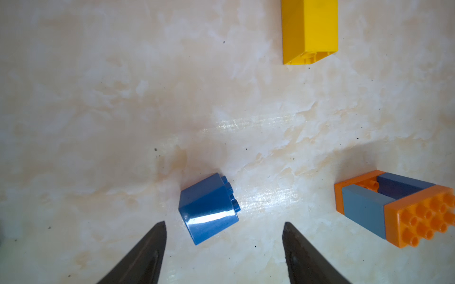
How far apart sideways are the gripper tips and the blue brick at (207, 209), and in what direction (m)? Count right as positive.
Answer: -0.013
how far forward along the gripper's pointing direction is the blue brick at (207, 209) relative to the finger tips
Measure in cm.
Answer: 2.3
